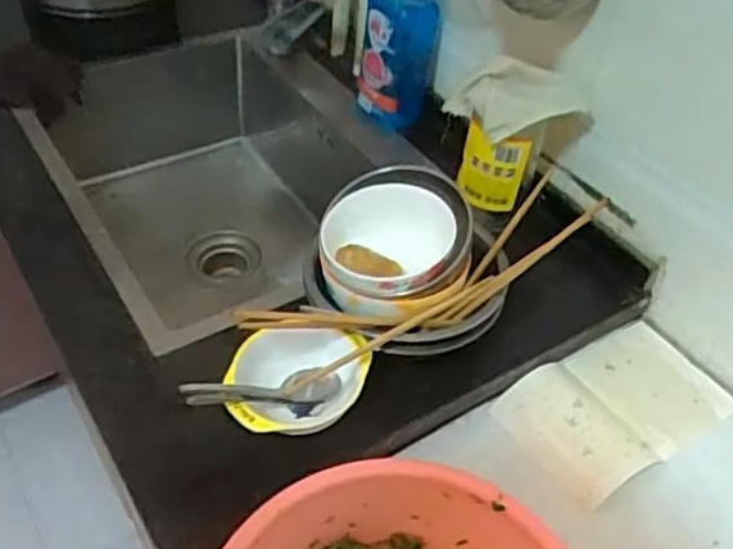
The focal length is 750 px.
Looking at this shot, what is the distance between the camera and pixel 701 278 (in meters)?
0.852

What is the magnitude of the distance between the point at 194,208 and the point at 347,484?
0.764m

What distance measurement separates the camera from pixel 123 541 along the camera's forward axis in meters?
1.398

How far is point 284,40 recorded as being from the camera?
3.612 feet

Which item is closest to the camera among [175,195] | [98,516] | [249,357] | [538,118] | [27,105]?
[249,357]

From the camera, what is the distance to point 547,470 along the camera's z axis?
2.390ft

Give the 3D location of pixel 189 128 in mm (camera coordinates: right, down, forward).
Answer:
(-291, -240, 1246)

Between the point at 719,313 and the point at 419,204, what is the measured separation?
1.217ft

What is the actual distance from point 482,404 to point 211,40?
29.83 inches

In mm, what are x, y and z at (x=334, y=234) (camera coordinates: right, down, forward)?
(-34, -43, 803)

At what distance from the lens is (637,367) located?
2.684ft

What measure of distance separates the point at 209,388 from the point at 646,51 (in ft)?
1.814

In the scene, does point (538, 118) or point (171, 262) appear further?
point (171, 262)

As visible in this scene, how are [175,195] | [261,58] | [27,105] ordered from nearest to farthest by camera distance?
[27,105] → [261,58] → [175,195]

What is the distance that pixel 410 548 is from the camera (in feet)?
2.053

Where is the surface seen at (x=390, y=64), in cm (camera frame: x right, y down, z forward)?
(3.2, -27.7, 99.4)

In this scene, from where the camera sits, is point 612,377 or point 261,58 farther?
point 261,58

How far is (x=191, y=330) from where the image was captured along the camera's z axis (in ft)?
2.510

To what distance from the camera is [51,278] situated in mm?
804

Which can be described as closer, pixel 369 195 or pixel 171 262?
pixel 369 195

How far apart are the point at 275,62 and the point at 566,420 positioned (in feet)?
2.319

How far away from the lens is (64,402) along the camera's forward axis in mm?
1514

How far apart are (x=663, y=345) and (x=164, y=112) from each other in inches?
33.13
